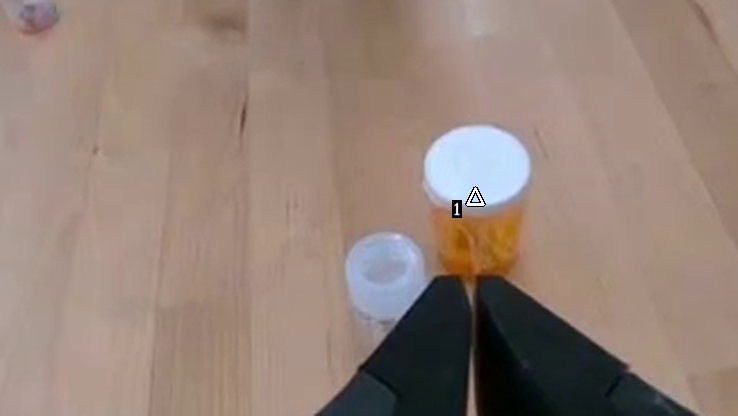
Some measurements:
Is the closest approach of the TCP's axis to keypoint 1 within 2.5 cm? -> No.
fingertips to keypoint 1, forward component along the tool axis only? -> About 18.7 cm.
